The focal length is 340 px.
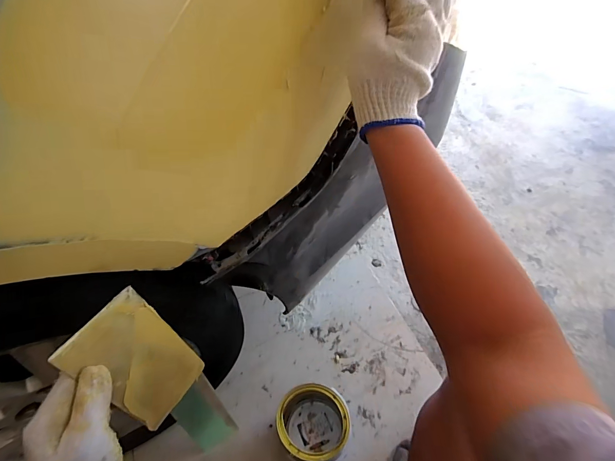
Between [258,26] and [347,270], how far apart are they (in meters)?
0.880

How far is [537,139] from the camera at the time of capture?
1543 mm

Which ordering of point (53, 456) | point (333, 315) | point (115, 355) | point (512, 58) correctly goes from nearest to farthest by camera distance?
point (53, 456) → point (115, 355) → point (333, 315) → point (512, 58)

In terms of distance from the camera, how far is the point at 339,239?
2.112ft

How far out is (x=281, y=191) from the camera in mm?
468

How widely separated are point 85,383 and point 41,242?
0.134 m

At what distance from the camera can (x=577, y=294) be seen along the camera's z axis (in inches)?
42.17

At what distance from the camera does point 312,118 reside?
1.439ft

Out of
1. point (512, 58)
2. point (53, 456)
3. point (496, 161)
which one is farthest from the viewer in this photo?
point (512, 58)

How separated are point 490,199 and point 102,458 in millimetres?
1355

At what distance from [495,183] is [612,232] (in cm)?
39.5

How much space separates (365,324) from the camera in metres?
1.020

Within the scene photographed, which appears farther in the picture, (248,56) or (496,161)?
(496,161)

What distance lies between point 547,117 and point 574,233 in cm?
69.0

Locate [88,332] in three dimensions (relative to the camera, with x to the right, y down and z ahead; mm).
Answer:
(-192, 90, 289)

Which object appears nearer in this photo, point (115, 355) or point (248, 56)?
point (115, 355)

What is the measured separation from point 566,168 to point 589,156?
11.6 centimetres

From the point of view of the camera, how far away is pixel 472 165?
1.400 meters

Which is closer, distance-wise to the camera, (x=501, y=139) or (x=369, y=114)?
(x=369, y=114)

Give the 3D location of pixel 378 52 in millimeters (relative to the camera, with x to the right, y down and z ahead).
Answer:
(63, -160, 314)

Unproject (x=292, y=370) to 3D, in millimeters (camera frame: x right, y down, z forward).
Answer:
(-45, 389, 933)

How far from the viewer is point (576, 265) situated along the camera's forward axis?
1135 millimetres

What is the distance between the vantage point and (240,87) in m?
0.372
